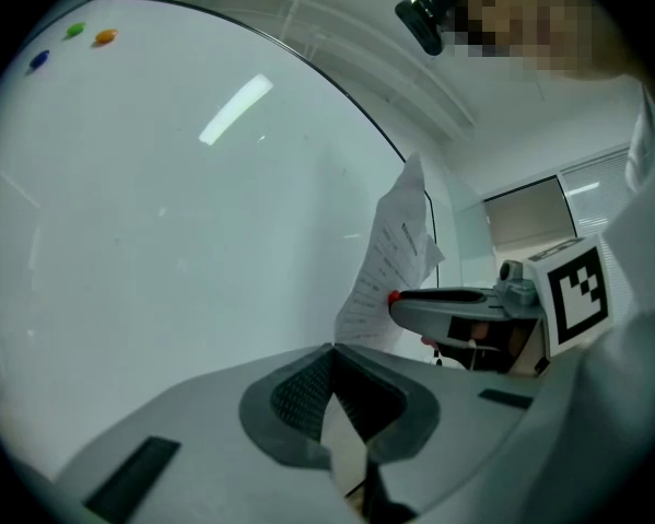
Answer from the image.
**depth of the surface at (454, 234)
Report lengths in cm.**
90.7 centimeters

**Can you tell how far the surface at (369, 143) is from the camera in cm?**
29.4 centimeters

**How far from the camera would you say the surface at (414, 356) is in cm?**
37.0 centimeters

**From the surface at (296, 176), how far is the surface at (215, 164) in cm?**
8.2 centimeters

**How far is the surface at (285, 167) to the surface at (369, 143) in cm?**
23.9 centimeters

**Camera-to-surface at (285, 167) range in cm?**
15.7 centimeters

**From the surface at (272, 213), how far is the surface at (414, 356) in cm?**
46.4 centimeters

